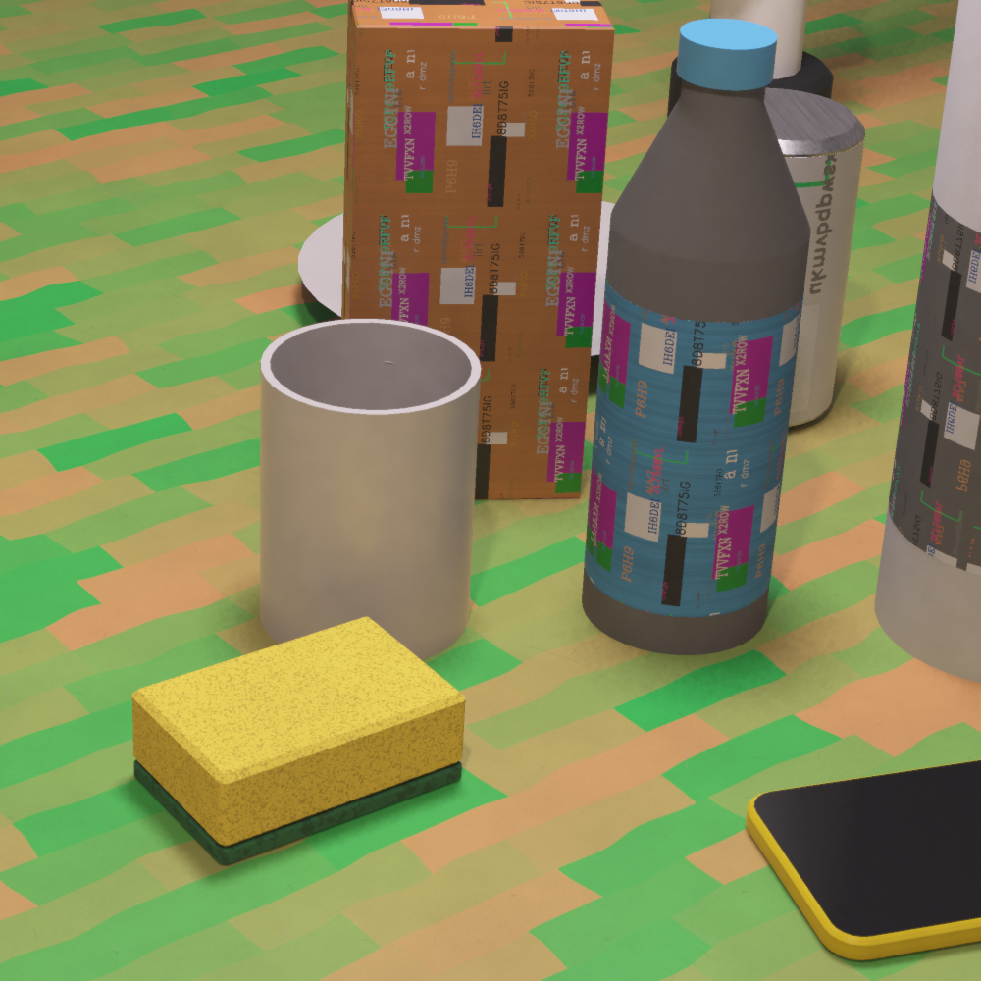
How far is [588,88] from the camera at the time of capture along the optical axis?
85.7 centimetres

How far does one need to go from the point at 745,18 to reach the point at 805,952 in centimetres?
65.0

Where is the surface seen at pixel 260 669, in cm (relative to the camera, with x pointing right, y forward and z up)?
(-7.0, 76.3, -5.4)

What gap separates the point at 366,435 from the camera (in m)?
0.784

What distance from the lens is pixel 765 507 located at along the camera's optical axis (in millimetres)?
828

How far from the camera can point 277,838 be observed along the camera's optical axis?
73.4 cm

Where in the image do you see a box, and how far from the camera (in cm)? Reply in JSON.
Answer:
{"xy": [485, 207], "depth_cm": 87.3}

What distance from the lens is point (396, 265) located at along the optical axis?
880 mm

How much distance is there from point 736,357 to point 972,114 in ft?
0.341

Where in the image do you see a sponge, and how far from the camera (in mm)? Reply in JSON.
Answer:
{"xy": [296, 738], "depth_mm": 732}

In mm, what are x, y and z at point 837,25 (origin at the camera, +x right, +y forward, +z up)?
(201, 1456, 270)

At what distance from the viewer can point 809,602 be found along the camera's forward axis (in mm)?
876

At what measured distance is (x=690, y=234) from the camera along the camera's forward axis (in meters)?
0.774

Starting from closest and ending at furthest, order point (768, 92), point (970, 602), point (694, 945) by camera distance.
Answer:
point (694, 945) → point (970, 602) → point (768, 92)

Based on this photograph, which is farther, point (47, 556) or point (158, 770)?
point (47, 556)

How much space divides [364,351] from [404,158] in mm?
70

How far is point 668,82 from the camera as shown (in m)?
1.352

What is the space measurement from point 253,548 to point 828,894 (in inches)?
10.55

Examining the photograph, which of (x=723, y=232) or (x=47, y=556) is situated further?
(x=47, y=556)
